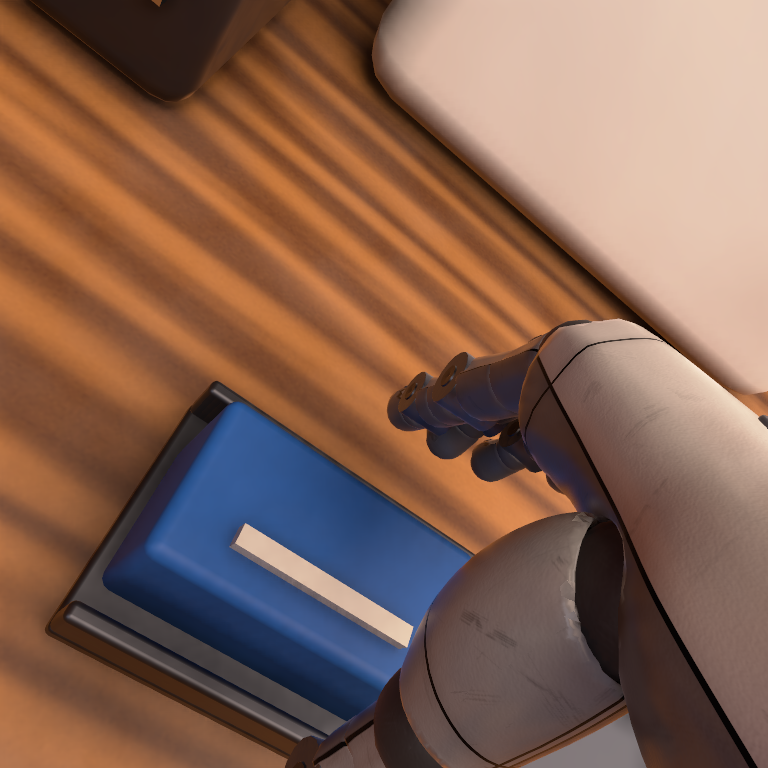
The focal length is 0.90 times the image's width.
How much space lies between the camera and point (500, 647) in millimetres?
97

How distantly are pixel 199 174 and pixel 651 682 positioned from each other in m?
0.27

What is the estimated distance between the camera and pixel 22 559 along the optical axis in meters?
0.20

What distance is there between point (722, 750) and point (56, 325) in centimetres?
22.6

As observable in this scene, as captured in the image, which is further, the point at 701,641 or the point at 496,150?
the point at 496,150

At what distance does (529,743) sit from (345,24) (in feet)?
1.31

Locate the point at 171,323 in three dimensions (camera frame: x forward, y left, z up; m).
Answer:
(0.258, 0.079, 0.023)

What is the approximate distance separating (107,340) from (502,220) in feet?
0.82

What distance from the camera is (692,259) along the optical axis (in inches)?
15.22

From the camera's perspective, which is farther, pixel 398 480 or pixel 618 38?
pixel 618 38

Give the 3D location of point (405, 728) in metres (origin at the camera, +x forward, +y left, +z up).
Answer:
(0.114, -0.004, -0.057)

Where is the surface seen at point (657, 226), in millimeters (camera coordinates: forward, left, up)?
(379, -149, 86)

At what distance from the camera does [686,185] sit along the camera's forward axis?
357 millimetres

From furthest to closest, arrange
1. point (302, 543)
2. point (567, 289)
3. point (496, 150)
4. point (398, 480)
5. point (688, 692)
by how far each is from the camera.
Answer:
point (567, 289) → point (496, 150) → point (398, 480) → point (302, 543) → point (688, 692)

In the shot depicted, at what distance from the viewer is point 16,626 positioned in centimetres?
19.2

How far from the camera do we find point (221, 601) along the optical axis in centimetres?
17.7

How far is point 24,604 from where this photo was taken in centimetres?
19.5

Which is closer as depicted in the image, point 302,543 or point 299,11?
point 302,543

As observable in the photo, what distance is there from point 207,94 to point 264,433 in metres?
0.19

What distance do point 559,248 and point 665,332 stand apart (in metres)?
0.09

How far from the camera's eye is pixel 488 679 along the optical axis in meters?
0.10

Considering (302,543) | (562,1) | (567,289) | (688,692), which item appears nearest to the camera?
(688,692)

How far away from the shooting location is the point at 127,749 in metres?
0.20
